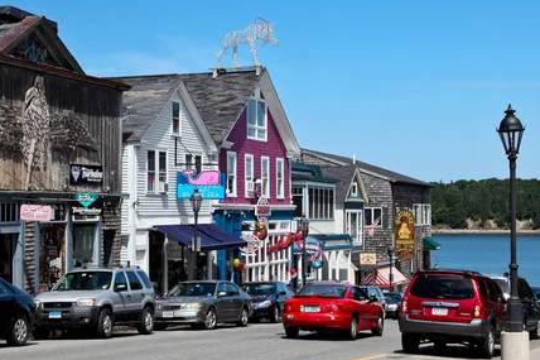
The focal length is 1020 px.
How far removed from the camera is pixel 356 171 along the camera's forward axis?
223ft

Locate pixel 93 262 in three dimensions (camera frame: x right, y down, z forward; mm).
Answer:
(-6302, 2937, 36441)

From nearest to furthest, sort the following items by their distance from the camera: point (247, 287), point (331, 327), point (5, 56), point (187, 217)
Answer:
point (331, 327) < point (5, 56) < point (247, 287) < point (187, 217)

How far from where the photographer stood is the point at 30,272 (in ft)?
105

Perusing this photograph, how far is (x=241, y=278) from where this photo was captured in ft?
163

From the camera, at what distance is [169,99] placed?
42.3 metres

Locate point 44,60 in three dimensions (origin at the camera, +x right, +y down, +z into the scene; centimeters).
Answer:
(-764, -407, 3447)

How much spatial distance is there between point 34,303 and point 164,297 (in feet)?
25.7

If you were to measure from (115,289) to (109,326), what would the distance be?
99 centimetres

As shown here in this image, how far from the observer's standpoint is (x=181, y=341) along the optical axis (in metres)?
23.3

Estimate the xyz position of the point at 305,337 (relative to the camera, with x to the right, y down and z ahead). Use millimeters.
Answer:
(910, 3994, 25905)

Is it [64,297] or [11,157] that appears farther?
[11,157]

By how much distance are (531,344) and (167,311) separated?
995cm

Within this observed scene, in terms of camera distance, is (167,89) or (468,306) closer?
(468,306)

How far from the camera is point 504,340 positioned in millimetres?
17671

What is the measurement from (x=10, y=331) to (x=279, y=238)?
34584mm

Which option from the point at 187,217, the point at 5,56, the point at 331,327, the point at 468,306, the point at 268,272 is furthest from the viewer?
the point at 268,272

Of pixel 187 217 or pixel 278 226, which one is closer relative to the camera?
pixel 187 217

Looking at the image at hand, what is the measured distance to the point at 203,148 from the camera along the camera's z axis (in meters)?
46.2

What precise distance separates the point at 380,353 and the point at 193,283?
987 cm

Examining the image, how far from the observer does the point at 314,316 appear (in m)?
24.9

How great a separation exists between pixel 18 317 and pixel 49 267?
12299 millimetres

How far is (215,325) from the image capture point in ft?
98.2
